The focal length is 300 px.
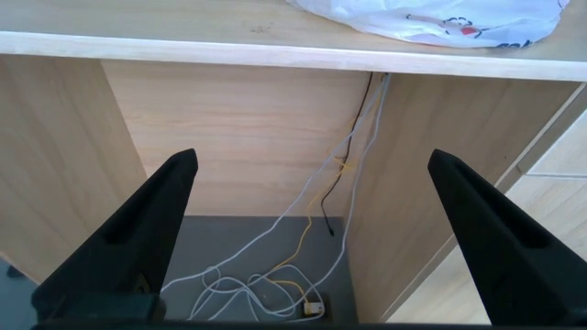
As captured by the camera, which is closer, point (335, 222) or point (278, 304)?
point (278, 304)

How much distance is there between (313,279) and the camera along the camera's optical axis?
42.14 inches

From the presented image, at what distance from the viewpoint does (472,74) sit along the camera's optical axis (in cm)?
27.1

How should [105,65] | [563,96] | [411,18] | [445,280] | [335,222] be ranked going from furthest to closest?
[335,222], [105,65], [445,280], [563,96], [411,18]

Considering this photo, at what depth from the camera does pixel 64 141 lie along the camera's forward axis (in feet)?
2.07

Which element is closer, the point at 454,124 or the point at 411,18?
the point at 411,18

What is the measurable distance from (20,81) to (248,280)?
2.676ft

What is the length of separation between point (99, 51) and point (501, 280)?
29.1cm

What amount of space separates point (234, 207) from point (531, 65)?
102.1 cm

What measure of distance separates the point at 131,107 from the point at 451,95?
2.559 feet

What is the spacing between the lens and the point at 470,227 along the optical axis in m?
0.10

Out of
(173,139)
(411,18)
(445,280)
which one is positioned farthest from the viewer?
(173,139)

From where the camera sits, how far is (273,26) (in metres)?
0.27

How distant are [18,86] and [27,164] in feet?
0.45

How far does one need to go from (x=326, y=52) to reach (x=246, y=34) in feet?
0.23

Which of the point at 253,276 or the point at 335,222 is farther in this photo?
the point at 335,222

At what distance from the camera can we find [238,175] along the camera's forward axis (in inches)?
40.76

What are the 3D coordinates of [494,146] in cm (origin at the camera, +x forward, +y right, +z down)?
(41.9, 28.3, -4.2)

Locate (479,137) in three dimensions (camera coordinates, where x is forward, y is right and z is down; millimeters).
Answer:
(449, 280, -58)

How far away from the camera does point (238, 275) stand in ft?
3.48

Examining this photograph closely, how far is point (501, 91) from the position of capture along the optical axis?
1.345ft

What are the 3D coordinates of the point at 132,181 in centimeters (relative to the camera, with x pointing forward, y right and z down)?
(91.8, -48.5, 1.7)

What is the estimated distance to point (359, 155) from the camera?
96.4 cm
